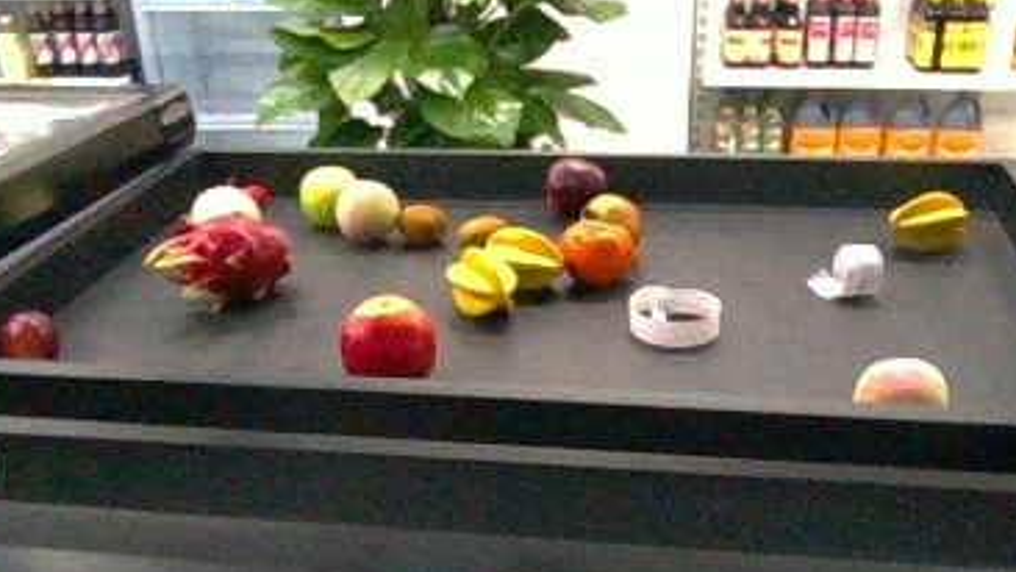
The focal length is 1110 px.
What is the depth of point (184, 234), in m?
1.228
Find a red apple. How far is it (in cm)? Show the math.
Position in the image: (390, 334)
Opposite edges: (342, 335), (434, 335)
Apparent size = 434 - 342 = 92 px
Real size ≈ 8.7 cm
Depth = focal length · real size / apparent size = 1110 · 8.7 / 92 = 105.0 cm
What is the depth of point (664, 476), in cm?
81.3
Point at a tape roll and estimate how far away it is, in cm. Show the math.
Position in the image: (667, 320)
Opposite edges: (631, 317), (720, 317)
Apparent size = 720 - 631 = 89 px
Real size ≈ 9.2 cm
Depth = focal length · real size / apparent size = 1110 · 9.2 / 89 = 114.7 cm
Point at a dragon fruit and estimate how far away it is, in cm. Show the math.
Position in the image: (229, 259)
Opposite edges: (170, 279), (287, 242)
Apparent size = √((287 - 170)² + (279 - 242)²) = 123 px
Real size ≈ 13.5 cm
Depth = focal length · real size / apparent size = 1110 · 13.5 / 123 = 121.8 cm
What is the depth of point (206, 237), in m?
1.204
